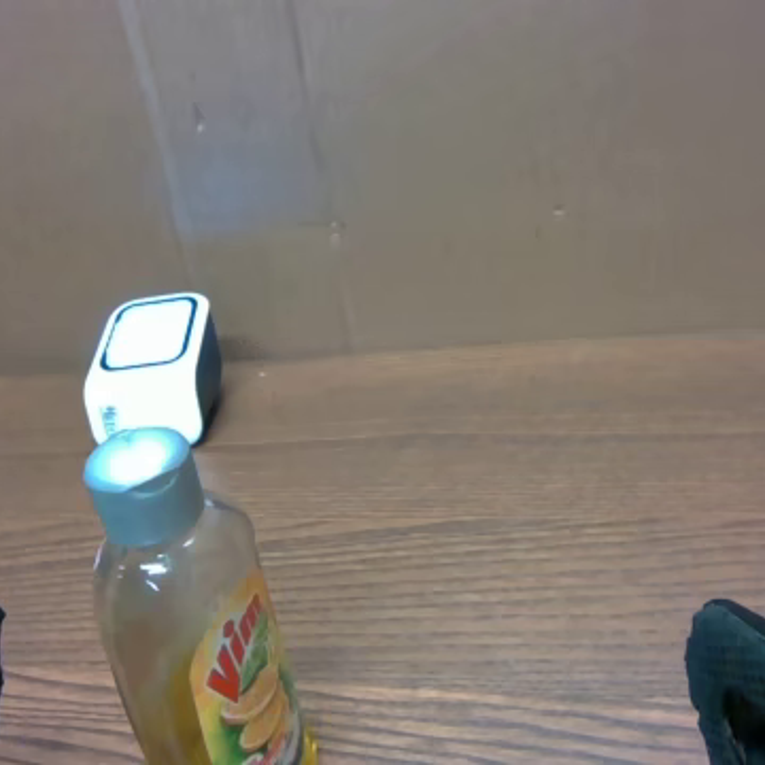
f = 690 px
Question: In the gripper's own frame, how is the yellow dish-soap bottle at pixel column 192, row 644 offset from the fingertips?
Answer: Left 52 mm, down 93 mm, forward 88 mm

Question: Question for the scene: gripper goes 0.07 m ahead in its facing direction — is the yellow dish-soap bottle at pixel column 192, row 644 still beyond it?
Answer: Yes

